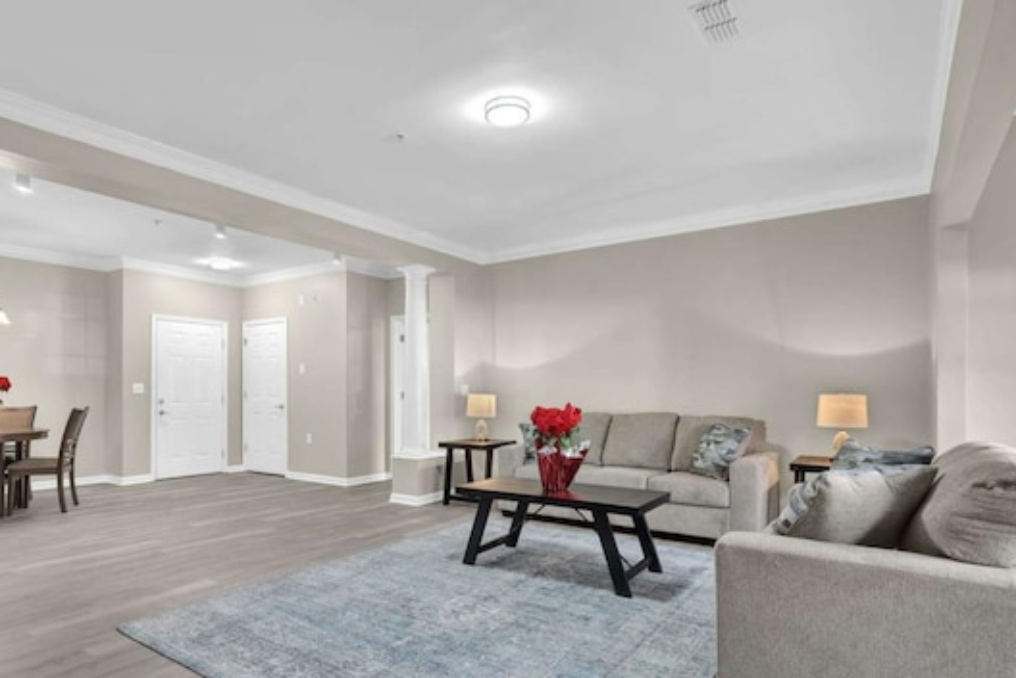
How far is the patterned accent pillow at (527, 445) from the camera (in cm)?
541.8
